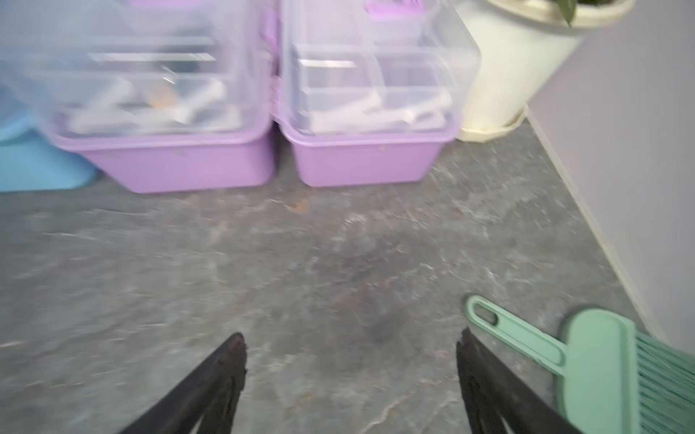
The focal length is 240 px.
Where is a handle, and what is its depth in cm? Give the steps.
Location: (512, 330)
Opposite edges: (510, 346), (525, 322)
Span in pixels = sqrt((525 - 510)^2 + (346 - 322)^2) = 28 px
Actual span: about 2.3 cm
Depth = focal length * actual span / span in pixels = 240 * 2.3 / 28 = 19.7 cm
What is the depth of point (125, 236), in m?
0.224
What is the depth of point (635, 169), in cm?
24.6
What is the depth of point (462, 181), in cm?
28.9
